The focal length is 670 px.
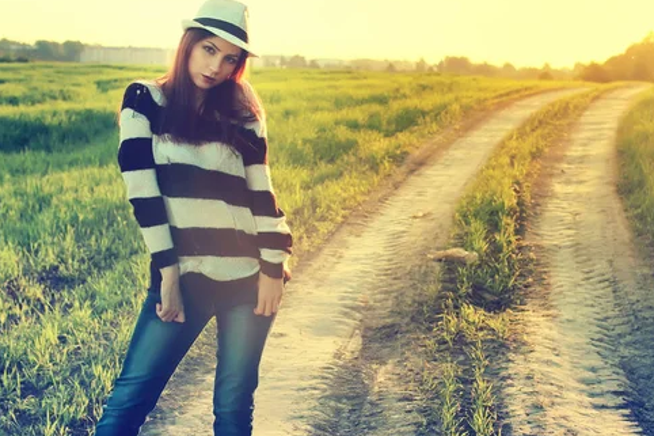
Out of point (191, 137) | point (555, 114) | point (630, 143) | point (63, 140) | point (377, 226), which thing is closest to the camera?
point (191, 137)

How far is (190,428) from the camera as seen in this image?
12.7 feet

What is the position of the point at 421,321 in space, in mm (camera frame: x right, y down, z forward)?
(734, 801, 5200)

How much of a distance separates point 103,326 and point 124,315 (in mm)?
223

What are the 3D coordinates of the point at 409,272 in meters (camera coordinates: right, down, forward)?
(0.76, 0.50, 6.20)

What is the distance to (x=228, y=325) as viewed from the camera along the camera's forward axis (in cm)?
254

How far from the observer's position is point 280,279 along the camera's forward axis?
8.40 ft

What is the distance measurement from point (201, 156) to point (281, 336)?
2.81 metres

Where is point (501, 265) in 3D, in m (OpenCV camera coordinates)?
(1.59, 0.43, 6.04)

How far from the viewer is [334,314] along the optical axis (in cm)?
537

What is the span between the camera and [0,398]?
13.5 feet

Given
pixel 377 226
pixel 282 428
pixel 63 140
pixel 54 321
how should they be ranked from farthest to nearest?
pixel 63 140 → pixel 377 226 → pixel 54 321 → pixel 282 428

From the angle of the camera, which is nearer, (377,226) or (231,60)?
(231,60)

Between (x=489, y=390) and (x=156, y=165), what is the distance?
2569 millimetres

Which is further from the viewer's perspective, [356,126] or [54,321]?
[356,126]

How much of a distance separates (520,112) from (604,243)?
38.0 ft

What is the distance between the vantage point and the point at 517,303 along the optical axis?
18.1ft

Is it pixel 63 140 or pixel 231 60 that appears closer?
pixel 231 60

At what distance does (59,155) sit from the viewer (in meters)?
11.9

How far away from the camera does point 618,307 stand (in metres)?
5.37

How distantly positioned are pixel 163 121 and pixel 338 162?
8592 millimetres

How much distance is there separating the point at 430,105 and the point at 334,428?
48.9 ft

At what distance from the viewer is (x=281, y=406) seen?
4.04 meters
